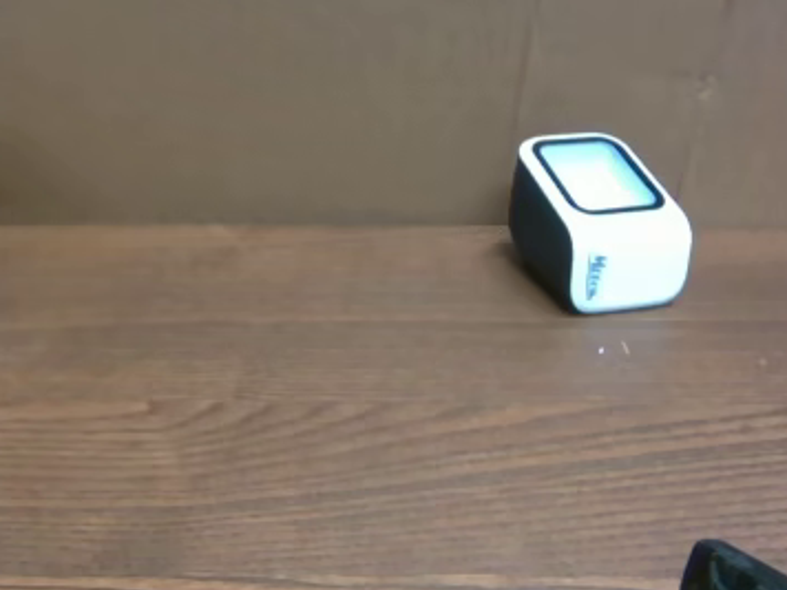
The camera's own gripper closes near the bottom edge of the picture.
hand lateral shift for the white barcode scanner near (600, 233): Right by 7.7 inches
